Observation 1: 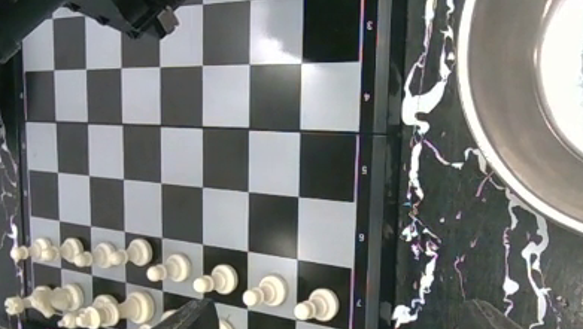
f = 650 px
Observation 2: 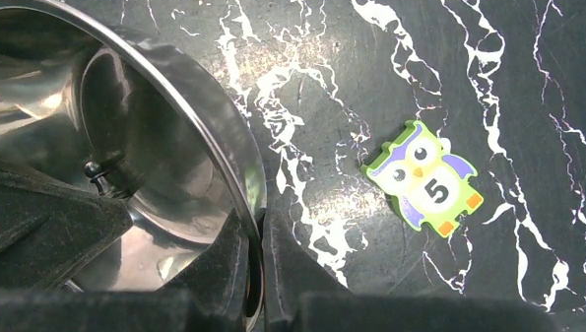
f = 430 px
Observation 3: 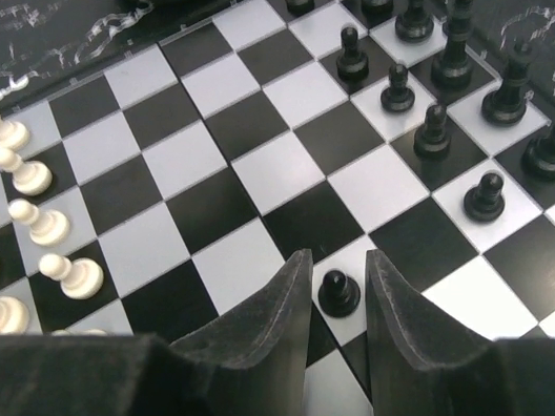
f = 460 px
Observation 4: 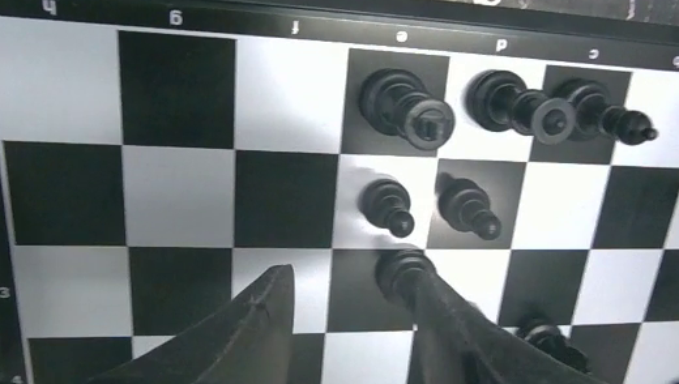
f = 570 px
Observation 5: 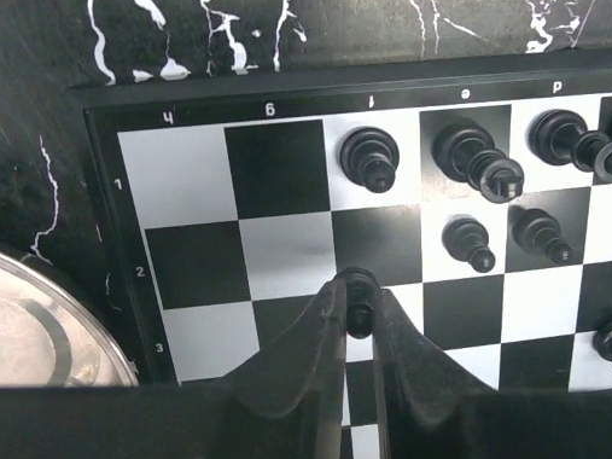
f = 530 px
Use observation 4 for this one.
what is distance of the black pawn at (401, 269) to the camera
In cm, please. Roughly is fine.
19 centimeters

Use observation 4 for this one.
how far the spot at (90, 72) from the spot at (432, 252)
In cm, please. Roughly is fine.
12 centimeters

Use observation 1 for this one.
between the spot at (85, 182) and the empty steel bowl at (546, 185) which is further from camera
The spot at (85, 182)

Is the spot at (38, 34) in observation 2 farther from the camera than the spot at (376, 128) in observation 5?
Nope

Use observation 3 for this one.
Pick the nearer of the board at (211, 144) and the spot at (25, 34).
The board at (211, 144)

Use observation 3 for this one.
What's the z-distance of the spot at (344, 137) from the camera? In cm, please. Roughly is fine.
20 centimeters

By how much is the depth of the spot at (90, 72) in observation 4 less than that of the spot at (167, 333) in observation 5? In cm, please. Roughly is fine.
4 centimeters

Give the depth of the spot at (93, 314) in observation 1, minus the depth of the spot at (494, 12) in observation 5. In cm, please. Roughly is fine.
19 centimeters

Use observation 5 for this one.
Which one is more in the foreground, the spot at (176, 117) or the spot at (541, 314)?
The spot at (176, 117)

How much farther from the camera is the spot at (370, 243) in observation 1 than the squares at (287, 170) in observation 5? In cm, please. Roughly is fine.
12 centimeters

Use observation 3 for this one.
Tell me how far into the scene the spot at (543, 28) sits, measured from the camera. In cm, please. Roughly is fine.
23 centimeters

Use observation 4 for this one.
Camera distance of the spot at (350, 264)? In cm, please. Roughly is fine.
19 centimeters

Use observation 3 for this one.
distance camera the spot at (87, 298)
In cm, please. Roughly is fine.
19 centimeters

